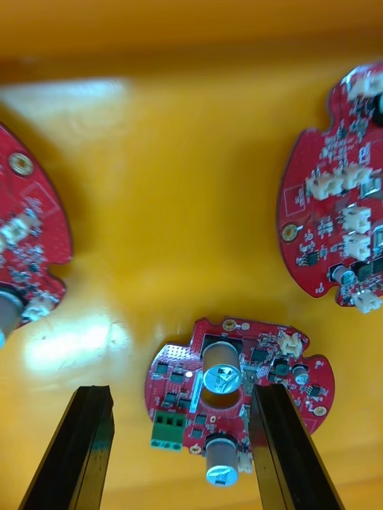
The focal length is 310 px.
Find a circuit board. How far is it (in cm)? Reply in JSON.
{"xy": [330, 202], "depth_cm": 10.9}
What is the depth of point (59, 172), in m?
0.107
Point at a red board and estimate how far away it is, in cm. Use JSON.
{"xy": [351, 133], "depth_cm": 10.2}
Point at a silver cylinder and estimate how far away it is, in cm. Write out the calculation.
Position in the image: (221, 365)
Edge pixels: (220, 341), (223, 393)
Apparent size = sqrt((223 - 220)**2 + (393 - 341)**2) = 52 px
Actual size ~ 2.1 cm
Distance = focal length * actual size / apparent size = 310 * 2.1 / 52 = 12.5 cm
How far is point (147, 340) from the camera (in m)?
0.142
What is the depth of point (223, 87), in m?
0.102
